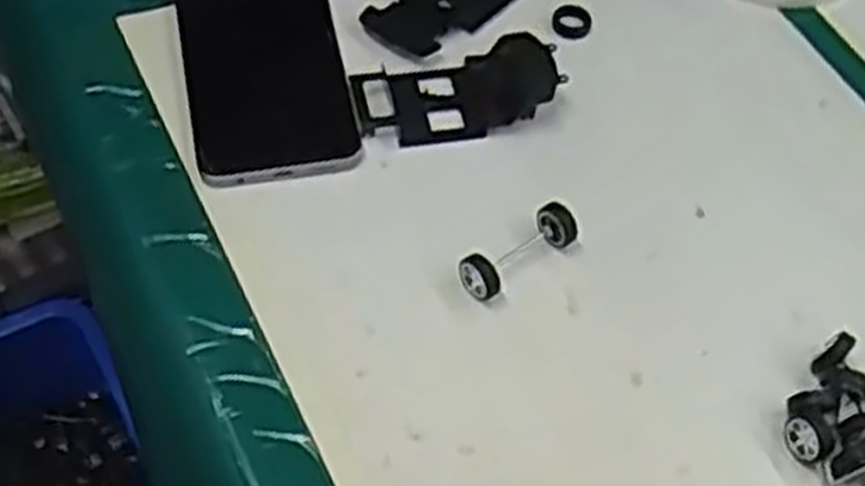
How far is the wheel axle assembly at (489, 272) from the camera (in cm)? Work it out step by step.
Edges: (463, 289), (574, 213)
True span ≈ 5.7 cm
Apparent span = sqrt((574 - 463)^2 + (289 - 213)^2) = 135 px
Focal length ≈ 1090 px
Depth = focal length * true span / apparent span = 1090 * 5.7 / 135 = 46.0 cm
